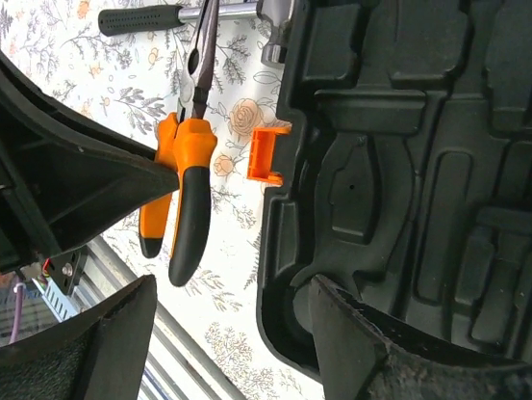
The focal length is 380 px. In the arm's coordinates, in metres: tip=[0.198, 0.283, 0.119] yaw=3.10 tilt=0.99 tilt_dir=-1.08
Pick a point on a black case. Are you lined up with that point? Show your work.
Black case: at (406, 198)
Where the gripper would land, going straight down: (335, 257)
Gap right in the picture ≈ 0.041 m
Gap up in the picture ≈ 0.035 m
Picture right, in the arm's axes = (cos(yaw), sin(yaw)) = (cos(3.10), sin(3.10)) = (-0.999, 0.042)
Picture up, in the arm's axes = (-sin(yaw), cos(yaw)) = (-0.042, -0.999)
Move = gap right · picture right + gap up · picture up = 0.041 · (-0.999, 0.042) + 0.035 · (-0.042, -0.999) = (-0.042, -0.033) m
Target = tip + move = (0.198, 0.283) + (-0.042, -0.033) = (0.156, 0.250) m
Distance to move = √((-0.042)² + (-0.033)²) = 0.053 m
Lined up (within 0.02 m)? 0.053 ≥ 0.02, so no
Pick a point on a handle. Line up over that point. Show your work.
Handle: at (196, 140)
Where the gripper would land, going straight down: (335, 257)
Gap right in the picture ≈ -0.041 m
Gap up in the picture ≈ 0.064 m
Picture right, in the arm's axes = (cos(yaw), sin(yaw)) = (cos(3.10), sin(3.10)) = (-0.999, 0.042)
Picture up, in the arm's axes = (-sin(yaw), cos(yaw)) = (-0.042, -0.999)
Move = gap right · picture right + gap up · picture up = -0.041 · (-0.999, 0.042) + 0.064 · (-0.042, -0.999) = (0.038, -0.066) m
Target = tip + move = (0.198, 0.283) + (0.038, -0.066) = (0.236, 0.217) m
Distance to move = √(0.038² + (-0.066)²) = 0.076 m
Lined up to begin with (within 0.02 m)? 0.076 ≥ 0.02, so no
